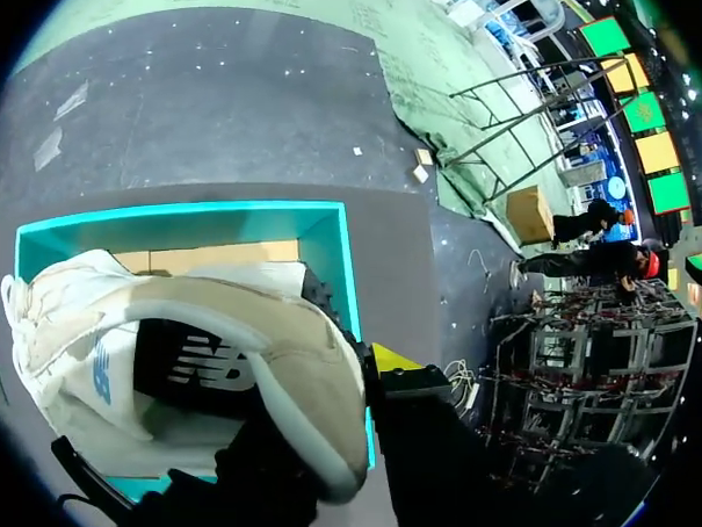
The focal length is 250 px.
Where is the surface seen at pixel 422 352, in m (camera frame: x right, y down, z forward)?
(0.141, 0.176, 0.449)

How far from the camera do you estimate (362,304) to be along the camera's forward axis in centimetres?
39.2

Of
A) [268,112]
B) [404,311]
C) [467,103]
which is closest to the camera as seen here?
[404,311]

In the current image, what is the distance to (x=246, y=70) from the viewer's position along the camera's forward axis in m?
1.064

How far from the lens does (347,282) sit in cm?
22.4

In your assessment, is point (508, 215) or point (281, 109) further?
point (508, 215)

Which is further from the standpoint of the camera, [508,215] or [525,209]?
[508,215]

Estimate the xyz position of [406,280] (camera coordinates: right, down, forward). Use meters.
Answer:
(0.101, 0.031, 0.442)

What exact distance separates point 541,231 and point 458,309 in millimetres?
1463

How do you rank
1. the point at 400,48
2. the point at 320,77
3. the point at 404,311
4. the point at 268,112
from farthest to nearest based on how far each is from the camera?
the point at 400,48, the point at 320,77, the point at 268,112, the point at 404,311

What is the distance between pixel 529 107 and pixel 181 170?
18.511ft

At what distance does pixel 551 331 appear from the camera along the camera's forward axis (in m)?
1.357

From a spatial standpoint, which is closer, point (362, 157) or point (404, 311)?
point (404, 311)

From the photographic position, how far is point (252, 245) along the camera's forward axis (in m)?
0.308

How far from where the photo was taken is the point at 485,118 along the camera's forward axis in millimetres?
2320

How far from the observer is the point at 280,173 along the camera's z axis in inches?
44.90

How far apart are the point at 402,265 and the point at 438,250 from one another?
127.4 cm

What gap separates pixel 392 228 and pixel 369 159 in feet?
3.680

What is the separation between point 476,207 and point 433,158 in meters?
0.564

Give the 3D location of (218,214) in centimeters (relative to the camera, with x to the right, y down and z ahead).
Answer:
(-11.0, -4.0, 18.1)

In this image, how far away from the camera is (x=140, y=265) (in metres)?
0.231

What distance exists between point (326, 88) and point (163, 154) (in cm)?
107.9

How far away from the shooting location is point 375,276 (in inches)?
16.08
